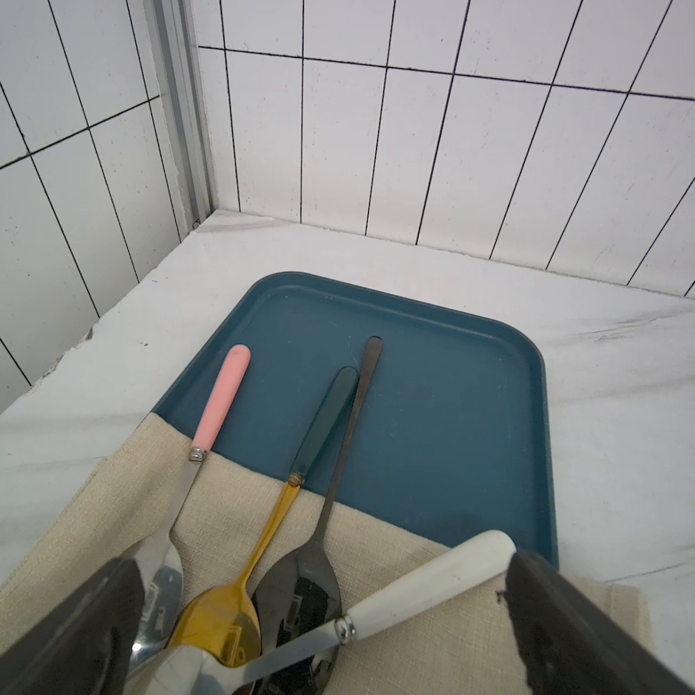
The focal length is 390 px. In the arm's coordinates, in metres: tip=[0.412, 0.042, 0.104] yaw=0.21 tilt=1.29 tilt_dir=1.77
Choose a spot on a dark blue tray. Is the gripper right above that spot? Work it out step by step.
Dark blue tray: at (430, 391)
Where the gripper would land: (297, 652)
Error right in the picture ~ 0.092 m
Error up in the picture ~ 0.148 m
Picture right, in the arm's axes = (cos(yaw), sin(yaw)) = (cos(0.21), sin(0.21)) = (0.978, 0.208)
Picture up, in the arm's axes = (-sin(yaw), cos(yaw)) = (-0.208, 0.978)
Move = error right * picture right + error up * picture up = 0.092 * (0.978, 0.208) + 0.148 * (-0.208, 0.978) = (0.059, 0.164) m
Target = tip + move = (0.412, 0.042) + (0.059, 0.164) = (0.471, 0.206) m
Distance to move = sqrt(0.059**2 + 0.164**2) = 0.174 m
Lined up (within 0.02 m)? 0.174 >= 0.02, so no
